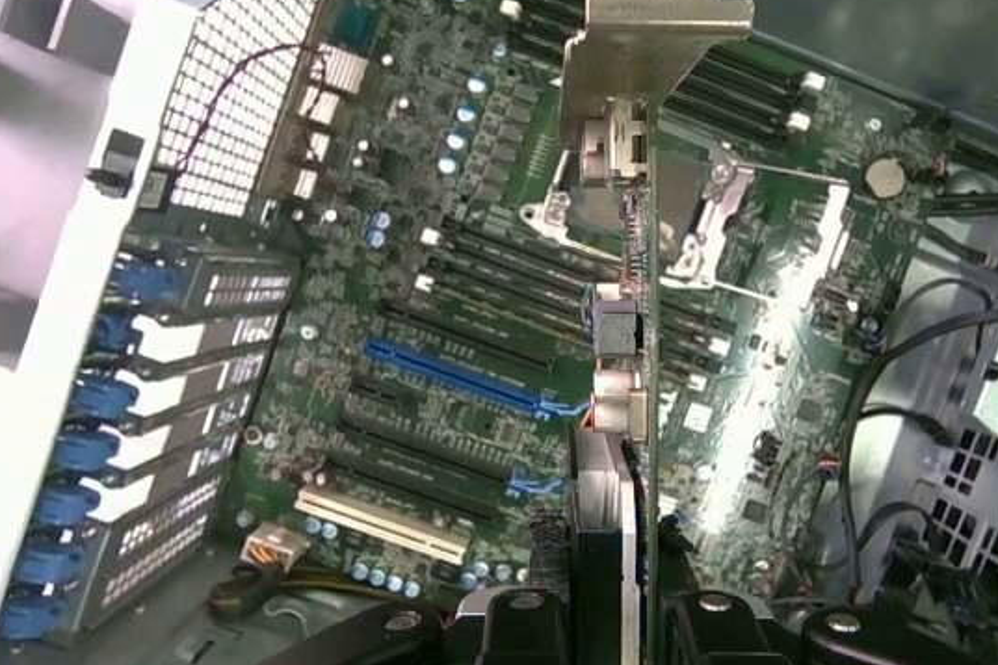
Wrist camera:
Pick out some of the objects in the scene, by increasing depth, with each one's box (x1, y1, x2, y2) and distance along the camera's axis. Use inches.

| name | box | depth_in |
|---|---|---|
| black cable | [206, 561, 286, 622] | 12.4 |
| black cable | [894, 542, 963, 570] | 12.5 |
| black cable | [812, 502, 937, 570] | 14.1 |
| black cable | [859, 405, 955, 446] | 15.0 |

